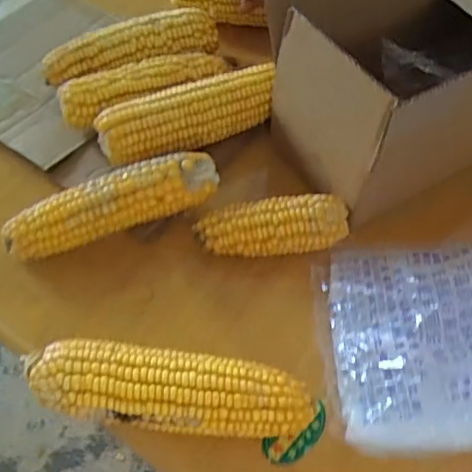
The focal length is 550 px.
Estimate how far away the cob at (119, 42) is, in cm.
46.9
